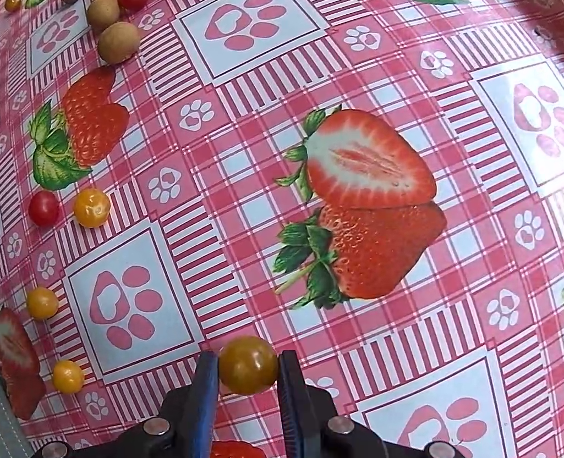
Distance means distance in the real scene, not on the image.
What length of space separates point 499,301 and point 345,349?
3.09 inches

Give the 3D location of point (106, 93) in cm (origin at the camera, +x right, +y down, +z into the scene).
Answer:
(-10.8, -9.2, 18.5)

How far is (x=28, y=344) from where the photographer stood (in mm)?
173

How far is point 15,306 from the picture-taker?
179 millimetres

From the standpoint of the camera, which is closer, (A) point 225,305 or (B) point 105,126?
(A) point 225,305

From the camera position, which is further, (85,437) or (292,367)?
(85,437)

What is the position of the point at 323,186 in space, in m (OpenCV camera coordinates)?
(0.019, -0.019, 0.153)

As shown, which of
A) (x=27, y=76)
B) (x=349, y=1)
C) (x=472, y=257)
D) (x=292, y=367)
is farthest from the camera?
(x=27, y=76)

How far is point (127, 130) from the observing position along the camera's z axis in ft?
0.578

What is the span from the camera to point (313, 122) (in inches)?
6.21

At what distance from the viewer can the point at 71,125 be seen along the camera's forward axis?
18.6 cm

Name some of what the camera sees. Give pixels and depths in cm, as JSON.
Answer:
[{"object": "yellow-brown tomato", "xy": [247, 364], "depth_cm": 10.9}]

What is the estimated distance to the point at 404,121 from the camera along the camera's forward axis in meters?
0.151

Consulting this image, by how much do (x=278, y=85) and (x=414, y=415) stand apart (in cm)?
17.4

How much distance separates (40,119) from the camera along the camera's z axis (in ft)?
0.636

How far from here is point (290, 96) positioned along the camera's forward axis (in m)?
0.162

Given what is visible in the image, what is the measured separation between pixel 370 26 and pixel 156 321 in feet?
0.646

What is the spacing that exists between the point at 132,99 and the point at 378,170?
0.144m
